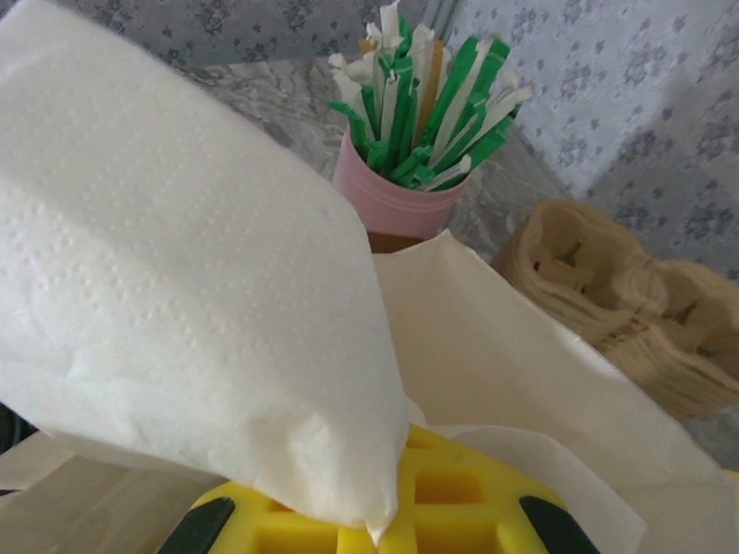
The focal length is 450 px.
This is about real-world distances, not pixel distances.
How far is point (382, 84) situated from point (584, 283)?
240 millimetres

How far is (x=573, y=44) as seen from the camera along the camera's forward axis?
21.90 inches

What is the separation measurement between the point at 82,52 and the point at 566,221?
0.389 m

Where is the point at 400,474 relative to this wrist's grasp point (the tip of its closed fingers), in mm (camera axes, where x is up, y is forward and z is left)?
(5, -25, -3)

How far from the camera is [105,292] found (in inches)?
1.96

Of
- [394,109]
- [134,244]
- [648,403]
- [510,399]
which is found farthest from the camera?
[394,109]

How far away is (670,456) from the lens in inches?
5.28

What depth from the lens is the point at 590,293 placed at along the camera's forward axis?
0.379 m

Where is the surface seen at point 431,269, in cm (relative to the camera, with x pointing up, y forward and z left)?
(0.3, 15.9, -2.1)

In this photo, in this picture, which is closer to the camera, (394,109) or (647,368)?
(394,109)

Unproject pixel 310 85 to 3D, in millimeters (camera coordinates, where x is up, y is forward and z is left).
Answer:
(251, 589, 80)

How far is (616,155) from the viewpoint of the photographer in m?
0.548

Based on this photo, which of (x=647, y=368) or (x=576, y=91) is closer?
(x=647, y=368)

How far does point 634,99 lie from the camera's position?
1.680 feet

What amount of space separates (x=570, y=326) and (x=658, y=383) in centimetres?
8.4

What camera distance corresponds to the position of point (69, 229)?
4.9 centimetres

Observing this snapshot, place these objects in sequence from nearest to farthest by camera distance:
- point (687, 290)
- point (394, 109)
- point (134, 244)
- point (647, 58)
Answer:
point (134, 244) → point (394, 109) → point (687, 290) → point (647, 58)

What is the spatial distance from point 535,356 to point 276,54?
25.18 inches

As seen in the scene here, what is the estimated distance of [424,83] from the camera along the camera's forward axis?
13.43 inches

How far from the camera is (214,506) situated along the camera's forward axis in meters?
0.062

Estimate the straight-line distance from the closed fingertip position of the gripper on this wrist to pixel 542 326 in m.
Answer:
0.077

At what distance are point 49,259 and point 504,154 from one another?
62.9 centimetres

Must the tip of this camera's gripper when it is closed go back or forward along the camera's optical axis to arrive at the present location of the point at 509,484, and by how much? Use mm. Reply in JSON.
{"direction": "back", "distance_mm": 27}

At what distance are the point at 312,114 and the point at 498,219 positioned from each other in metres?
0.264

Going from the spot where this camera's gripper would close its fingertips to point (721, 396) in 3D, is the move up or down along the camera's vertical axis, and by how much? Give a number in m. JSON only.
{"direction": "down", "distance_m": 0.052}

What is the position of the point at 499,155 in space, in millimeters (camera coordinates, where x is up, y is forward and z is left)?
(166, 611, -174)

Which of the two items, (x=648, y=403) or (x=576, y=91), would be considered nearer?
(x=648, y=403)
